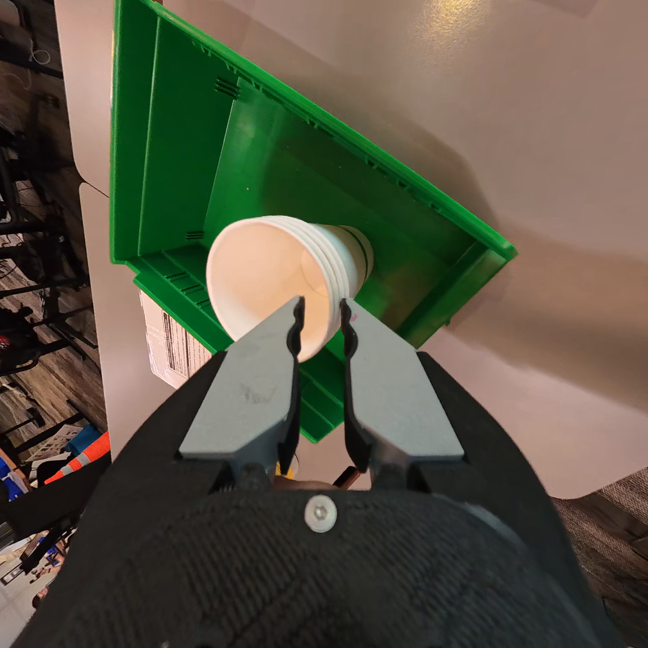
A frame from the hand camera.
- the green bin at [182, 158] camera distance (centimeters): 26.3
- closer to viewer the spot at [78, 26] vs the spot at [37, 112]: spot at [78, 26]
- further back: the spot at [455, 424] or the spot at [313, 430]: spot at [313, 430]
- the spot at [347, 154] depth from viewpoint (centimeters): 23.5
- the spot at [552, 220]-the spot at [414, 590] closer to camera: spot at [414, 590]
